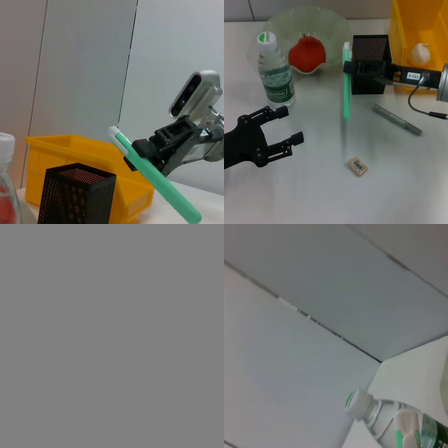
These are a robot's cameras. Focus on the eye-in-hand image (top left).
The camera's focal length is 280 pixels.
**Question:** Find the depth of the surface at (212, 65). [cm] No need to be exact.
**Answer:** The camera is 85 centimeters from the surface at (212, 65).

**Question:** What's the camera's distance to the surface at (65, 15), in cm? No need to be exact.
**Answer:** 66 centimeters or so.

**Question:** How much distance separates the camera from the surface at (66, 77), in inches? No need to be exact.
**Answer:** Close to 27 inches.

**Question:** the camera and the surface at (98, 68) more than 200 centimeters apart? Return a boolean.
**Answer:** false

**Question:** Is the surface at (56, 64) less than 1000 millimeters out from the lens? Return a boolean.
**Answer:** true

